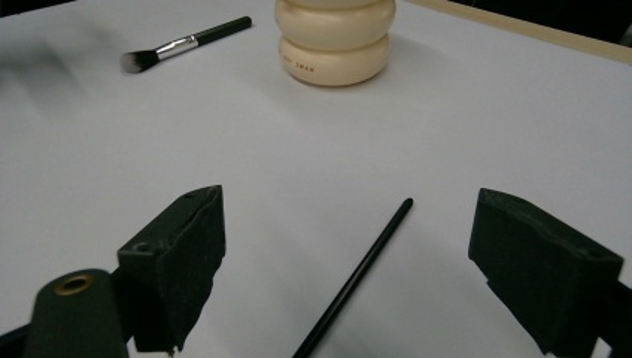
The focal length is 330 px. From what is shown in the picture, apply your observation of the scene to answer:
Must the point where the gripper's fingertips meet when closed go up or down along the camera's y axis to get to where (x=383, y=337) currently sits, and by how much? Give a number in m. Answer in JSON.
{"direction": "down", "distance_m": 0.066}

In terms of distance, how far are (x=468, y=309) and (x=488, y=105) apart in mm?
175

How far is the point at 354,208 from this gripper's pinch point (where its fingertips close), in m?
0.09

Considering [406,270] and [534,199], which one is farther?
[534,199]

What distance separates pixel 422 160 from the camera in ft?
0.73

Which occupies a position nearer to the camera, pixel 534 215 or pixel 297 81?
pixel 534 215

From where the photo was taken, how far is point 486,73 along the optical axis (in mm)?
294

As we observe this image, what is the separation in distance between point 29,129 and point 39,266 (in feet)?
0.51

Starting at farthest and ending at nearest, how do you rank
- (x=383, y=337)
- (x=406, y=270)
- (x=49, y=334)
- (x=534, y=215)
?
(x=406, y=270), (x=383, y=337), (x=534, y=215), (x=49, y=334)

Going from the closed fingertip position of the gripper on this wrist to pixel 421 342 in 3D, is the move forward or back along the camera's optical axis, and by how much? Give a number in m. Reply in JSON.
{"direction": "forward", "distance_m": 0.032}

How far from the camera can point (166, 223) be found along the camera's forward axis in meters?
0.07

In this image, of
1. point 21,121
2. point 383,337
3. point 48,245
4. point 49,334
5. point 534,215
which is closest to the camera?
point 49,334

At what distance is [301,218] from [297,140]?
2.79 inches

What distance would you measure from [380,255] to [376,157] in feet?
0.25

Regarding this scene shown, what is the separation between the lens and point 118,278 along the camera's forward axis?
0.209 ft

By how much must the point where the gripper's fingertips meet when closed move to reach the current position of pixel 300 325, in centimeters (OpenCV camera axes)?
(-1.6, 6.3, 4.1)

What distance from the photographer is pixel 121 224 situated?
0.654 ft

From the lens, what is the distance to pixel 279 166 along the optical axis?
226 millimetres

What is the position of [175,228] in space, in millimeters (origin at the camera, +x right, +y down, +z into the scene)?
(-31, 11, 71)

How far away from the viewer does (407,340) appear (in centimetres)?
14.5

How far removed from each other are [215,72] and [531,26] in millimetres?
399

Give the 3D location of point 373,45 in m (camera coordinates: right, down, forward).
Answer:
(0.048, -0.110, 0.267)

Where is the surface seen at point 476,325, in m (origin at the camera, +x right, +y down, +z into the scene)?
(0.074, 0.068, 0.148)

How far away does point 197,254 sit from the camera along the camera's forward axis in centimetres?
7.7

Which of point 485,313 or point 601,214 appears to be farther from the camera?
point 601,214

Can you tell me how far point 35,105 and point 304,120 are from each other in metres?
0.25

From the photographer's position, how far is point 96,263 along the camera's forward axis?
0.18m
